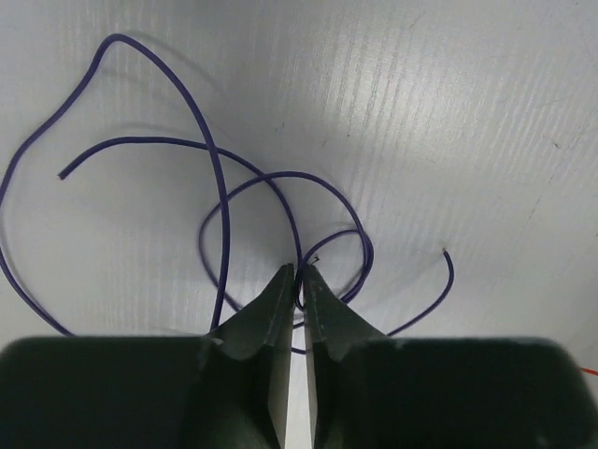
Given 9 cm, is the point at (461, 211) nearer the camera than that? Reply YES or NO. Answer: NO
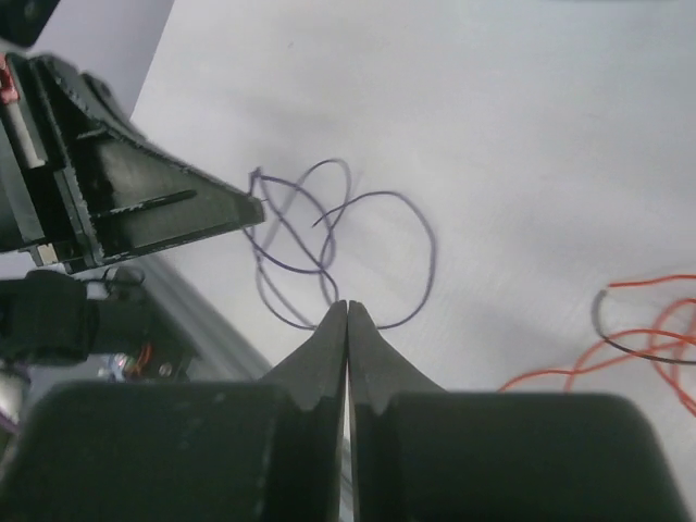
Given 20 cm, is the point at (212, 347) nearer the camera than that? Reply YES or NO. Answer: NO
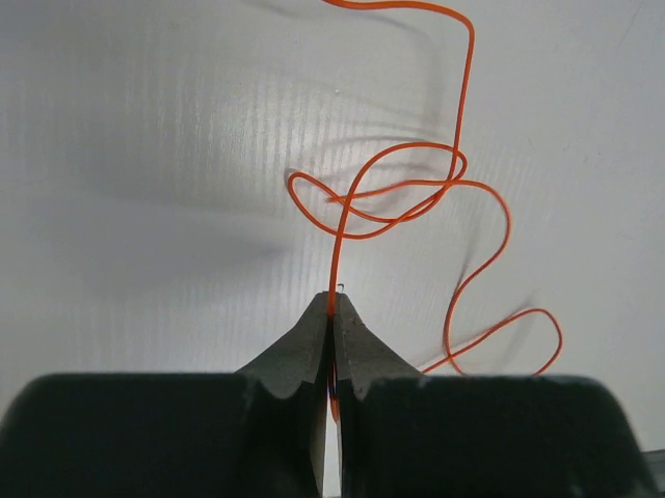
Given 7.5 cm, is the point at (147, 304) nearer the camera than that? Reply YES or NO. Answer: NO
